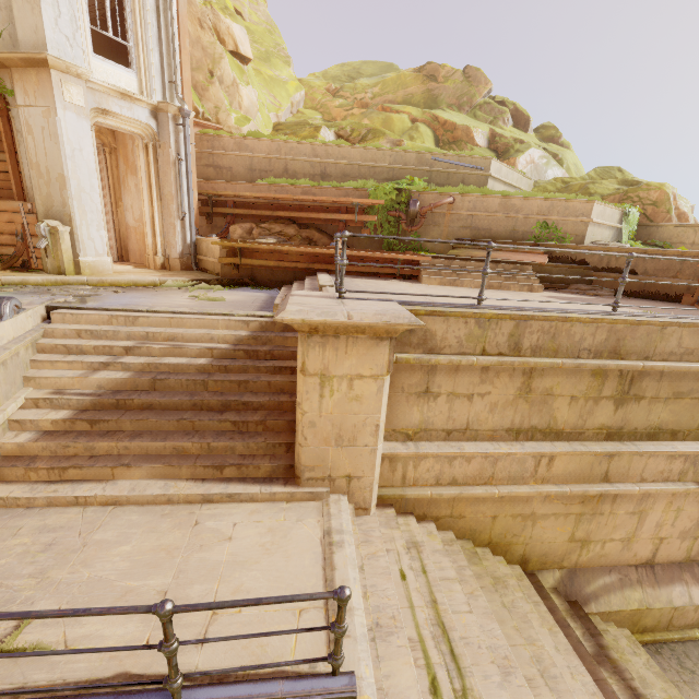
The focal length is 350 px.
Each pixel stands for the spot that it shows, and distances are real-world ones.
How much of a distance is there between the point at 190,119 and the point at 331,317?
10.7 m

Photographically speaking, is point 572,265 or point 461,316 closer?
point 461,316

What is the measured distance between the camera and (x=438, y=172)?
1284 cm

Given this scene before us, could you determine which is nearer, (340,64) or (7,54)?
(7,54)

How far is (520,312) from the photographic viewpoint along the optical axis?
16.3ft

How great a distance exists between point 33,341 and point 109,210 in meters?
7.86

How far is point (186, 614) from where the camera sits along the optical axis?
125 inches

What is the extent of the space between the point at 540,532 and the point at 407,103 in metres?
23.8

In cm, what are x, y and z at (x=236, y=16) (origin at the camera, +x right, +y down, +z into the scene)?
(-476, -1399, 1470)

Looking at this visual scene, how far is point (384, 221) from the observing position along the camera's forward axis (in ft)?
38.4

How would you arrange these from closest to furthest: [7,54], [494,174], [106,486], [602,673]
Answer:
1. [106,486]
2. [602,673]
3. [7,54]
4. [494,174]

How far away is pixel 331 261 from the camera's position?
9.86 metres

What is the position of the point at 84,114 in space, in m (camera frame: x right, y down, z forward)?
(-6.12, -5.44, 8.08)

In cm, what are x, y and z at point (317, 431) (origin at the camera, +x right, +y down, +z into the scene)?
(-41, 105, 446)

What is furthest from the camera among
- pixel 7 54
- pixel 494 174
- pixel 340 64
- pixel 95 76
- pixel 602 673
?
pixel 340 64

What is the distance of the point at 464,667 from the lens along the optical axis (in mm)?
3570

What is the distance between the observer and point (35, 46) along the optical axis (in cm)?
745

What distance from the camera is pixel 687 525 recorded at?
6398mm

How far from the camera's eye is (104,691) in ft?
8.43

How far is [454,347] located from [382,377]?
1361mm

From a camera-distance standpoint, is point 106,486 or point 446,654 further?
point 106,486

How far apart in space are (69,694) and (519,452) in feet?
18.3

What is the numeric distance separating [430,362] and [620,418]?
11.6ft
